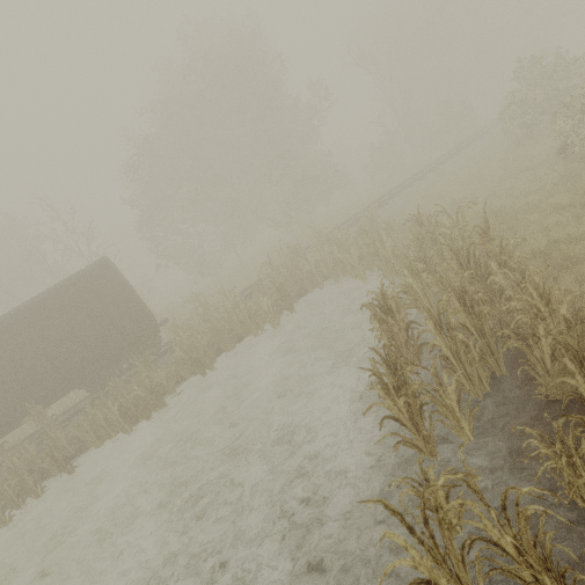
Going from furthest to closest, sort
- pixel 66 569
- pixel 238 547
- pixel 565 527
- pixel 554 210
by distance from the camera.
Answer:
pixel 554 210 > pixel 66 569 > pixel 238 547 > pixel 565 527

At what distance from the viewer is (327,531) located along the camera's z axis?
5.30 metres

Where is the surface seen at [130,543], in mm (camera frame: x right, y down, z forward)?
(-3446, 5375, 7731)

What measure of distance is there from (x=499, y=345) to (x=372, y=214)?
35.0ft

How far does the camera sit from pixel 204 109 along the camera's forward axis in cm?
2627

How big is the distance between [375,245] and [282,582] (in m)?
9.03

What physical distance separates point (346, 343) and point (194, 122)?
23.3m

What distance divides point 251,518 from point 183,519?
1963 millimetres

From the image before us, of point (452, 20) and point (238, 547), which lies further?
point (452, 20)

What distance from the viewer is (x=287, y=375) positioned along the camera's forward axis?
34.6 ft

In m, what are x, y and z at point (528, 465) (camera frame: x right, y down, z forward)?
(2.97, 2.18, 4.49)

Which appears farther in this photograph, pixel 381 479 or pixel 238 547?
pixel 238 547

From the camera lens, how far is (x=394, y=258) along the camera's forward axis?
38.7 ft

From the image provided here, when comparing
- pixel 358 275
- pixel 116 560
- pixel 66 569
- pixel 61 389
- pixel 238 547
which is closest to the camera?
pixel 238 547

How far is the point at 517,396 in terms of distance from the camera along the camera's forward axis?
5.49 m

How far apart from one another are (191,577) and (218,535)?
0.71 m

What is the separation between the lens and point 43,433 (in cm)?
1359

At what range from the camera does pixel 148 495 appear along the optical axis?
29.7ft

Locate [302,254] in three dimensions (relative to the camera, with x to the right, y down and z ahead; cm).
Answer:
(50, -167, 1676)

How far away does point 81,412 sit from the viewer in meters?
15.9

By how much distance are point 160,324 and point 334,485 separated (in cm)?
1368

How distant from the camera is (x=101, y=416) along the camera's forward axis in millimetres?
12526

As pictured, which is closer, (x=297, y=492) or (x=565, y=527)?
(x=565, y=527)
